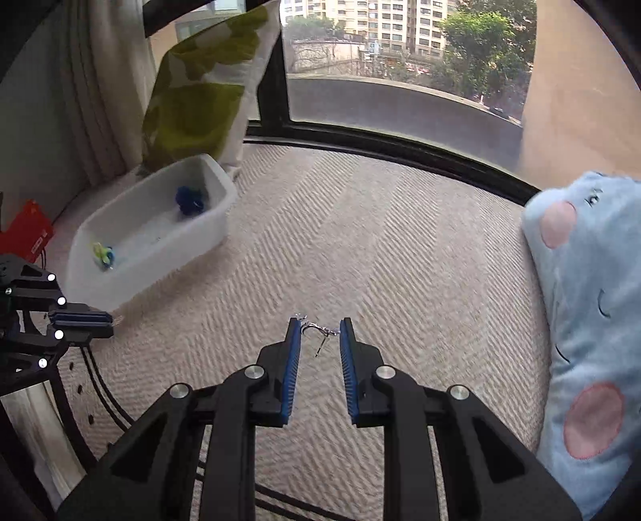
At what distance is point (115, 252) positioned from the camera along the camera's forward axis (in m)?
0.321

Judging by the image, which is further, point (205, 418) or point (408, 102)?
point (408, 102)

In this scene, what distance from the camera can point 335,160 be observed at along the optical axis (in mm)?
441

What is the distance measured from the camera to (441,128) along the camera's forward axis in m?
0.397

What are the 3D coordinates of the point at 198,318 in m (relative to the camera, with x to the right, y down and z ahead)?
(-0.134, 0.059, 0.249)

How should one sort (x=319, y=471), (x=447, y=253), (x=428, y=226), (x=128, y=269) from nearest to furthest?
(x=319, y=471) < (x=128, y=269) < (x=447, y=253) < (x=428, y=226)

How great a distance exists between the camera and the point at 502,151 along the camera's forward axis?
1.180ft

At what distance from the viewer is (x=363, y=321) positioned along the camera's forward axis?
0.242 meters

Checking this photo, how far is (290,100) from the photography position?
1.577ft

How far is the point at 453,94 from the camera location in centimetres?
33.6

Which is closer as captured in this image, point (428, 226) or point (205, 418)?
point (205, 418)

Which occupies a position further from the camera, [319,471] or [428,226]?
[428,226]

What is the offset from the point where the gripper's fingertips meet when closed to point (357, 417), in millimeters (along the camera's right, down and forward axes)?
(11, 11, -63)

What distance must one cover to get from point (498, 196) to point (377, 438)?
0.461 meters

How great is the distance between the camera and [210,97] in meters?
0.312

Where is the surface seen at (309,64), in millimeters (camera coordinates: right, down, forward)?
(-17, -434, 397)

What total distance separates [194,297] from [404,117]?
497mm

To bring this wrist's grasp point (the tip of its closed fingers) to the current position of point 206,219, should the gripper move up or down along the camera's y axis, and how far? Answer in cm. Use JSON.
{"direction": "up", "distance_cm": 8.8}

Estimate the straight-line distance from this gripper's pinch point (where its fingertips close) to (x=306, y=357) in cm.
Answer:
10.6

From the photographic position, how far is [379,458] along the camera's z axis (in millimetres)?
158

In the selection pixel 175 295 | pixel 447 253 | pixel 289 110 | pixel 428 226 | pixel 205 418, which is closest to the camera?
pixel 205 418

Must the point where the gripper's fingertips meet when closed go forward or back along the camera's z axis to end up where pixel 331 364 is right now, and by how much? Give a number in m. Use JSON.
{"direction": "forward", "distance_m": 0.087}

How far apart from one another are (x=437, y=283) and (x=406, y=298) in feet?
0.156

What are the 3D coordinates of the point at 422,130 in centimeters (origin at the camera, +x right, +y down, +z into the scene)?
(21.7, -28.0, 41.9)

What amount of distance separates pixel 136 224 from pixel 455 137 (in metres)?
0.635

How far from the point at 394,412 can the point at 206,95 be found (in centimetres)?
46.6

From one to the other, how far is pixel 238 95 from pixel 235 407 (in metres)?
0.435
